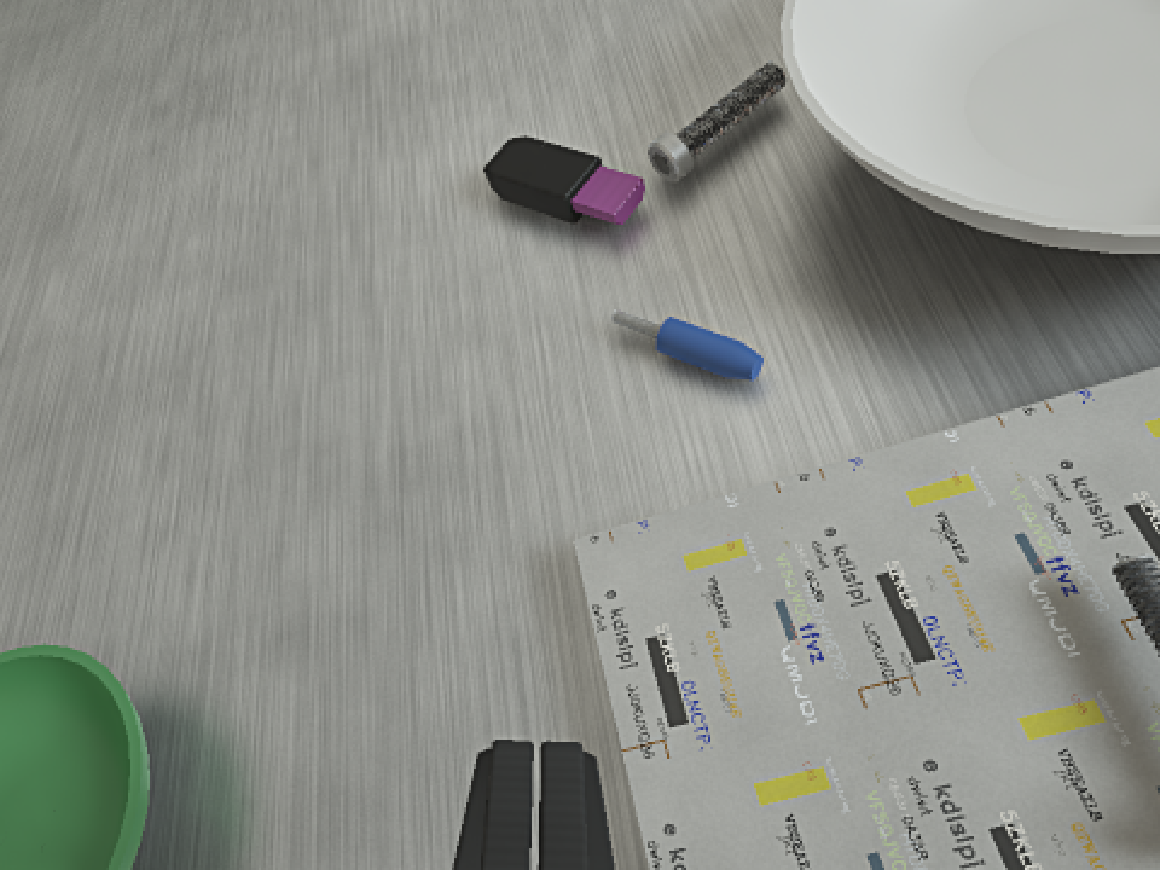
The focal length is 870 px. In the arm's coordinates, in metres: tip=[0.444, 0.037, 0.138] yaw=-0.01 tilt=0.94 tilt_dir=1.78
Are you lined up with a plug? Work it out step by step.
Plug: at (697, 346)
Spot straight below the gripper: (629, 832)
Gap right in the image ≈ 0.025 m
Gap up in the image ≈ 0.123 m
Image right, in the arm's axes = (cos(yaw), sin(yaw)) = (cos(-0.01), sin(-0.01)) = (1.000, -0.010)
Image up, in the arm's axes = (-sin(yaw), cos(yaw)) = (0.010, 1.000)
Move = gap right × image right + gap up × image up = 0.025 × (1.000, -0.010) + 0.123 × (0.010, 1.000) = (0.026, 0.123) m
Goal = tip + move = (0.444, 0.037) + (0.026, 0.123) = (0.470, 0.160) m
Distance to move = √(0.026² + 0.123²) = 0.126 m
Lined up (within 0.02 m)? 0.126 ≥ 0.02, so no
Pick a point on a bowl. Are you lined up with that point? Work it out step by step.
Bowl: at (6, 774)
Spot straight below the gripper: (629, 832)
Gap right in the image ≈ -0.173 m
Gap up in the image ≈ 0.015 m
Image right, in the arm's axes = (cos(yaw), sin(yaw)) = (cos(-0.01), sin(-0.01)) = (1.000, -0.010)
Image up, in the arm's axes = (-sin(yaw), cos(yaw)) = (0.010, 1.000)
Move = gap right × image right + gap up × image up = -0.173 × (1.000, -0.010) + 0.015 × (0.010, 1.000) = (-0.173, 0.017) m
Goal = tip + move = (0.444, 0.037) + (-0.173, 0.017) = (0.271, 0.054) m
Distance to move = √((-0.173)² + 0.017²) = 0.174 m
Lined up (within 0.02 m)? 0.174 ≥ 0.02, so no
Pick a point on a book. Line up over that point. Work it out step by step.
Book: at (967, 636)
Spot straight below the gripper: (629, 832)
Gap right in the image ≈ 0.076 m
Gap up in the image ≈ 0.037 m
Image right, in the arm's axes = (cos(yaw), sin(yaw)) = (cos(-0.01), sin(-0.01)) = (1.000, -0.010)
Image up, in the arm's axes = (-sin(yaw), cos(yaw)) = (0.010, 1.000)
Move = gap right × image right + gap up × image up = 0.076 × (1.000, -0.010) + 0.037 × (0.010, 1.000) = (0.076, 0.036) m
Goal = tip + move = (0.444, 0.037) + (0.076, 0.036) = (0.520, 0.073) m
Distance to move = √(0.076² + 0.036²) = 0.084 m
Lined up before the move (within 0.02 m)? 0.084 ≥ 0.02, so no
